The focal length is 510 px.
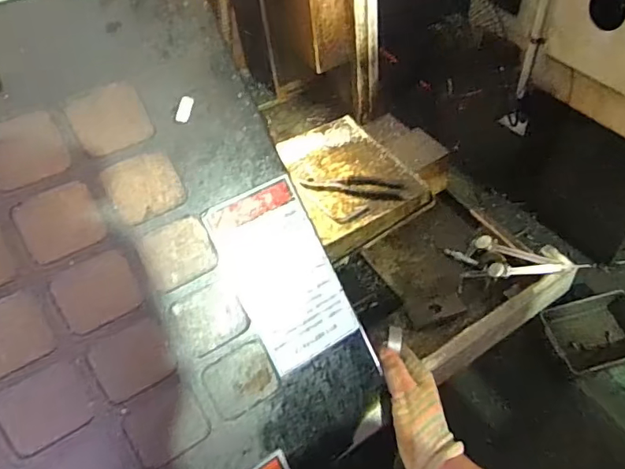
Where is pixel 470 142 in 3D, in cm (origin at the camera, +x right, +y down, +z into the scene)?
(69.6, -40.7, 211.2)

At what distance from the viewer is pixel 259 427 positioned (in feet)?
1.614

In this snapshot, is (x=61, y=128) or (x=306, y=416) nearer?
(x=61, y=128)

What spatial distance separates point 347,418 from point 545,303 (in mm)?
568

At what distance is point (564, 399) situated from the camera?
4.370 ft

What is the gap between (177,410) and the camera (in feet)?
1.558

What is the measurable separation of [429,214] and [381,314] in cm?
26.7

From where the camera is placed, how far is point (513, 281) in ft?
3.371

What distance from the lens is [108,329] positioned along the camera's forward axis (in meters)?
0.464

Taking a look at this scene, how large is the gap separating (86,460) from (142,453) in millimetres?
42

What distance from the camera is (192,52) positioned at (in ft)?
1.536

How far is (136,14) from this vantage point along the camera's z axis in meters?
0.443

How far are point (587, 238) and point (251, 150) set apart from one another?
6.140ft

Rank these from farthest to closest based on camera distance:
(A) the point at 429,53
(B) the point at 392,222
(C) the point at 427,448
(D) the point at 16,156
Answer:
(A) the point at 429,53, (B) the point at 392,222, (C) the point at 427,448, (D) the point at 16,156

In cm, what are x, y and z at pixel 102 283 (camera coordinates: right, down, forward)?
(-17.5, 3.9, 45.9)

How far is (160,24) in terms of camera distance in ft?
1.485

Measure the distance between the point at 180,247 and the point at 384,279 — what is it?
77.7cm

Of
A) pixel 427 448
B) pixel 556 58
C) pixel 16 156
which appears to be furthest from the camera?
pixel 556 58

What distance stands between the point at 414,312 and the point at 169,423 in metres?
0.771

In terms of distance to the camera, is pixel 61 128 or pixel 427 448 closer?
pixel 61 128

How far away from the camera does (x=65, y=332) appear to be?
45.2 cm

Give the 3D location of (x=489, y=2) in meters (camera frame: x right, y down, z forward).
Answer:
(0.615, -0.802, 1.623)

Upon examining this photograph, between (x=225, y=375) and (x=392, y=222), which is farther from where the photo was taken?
(x=392, y=222)
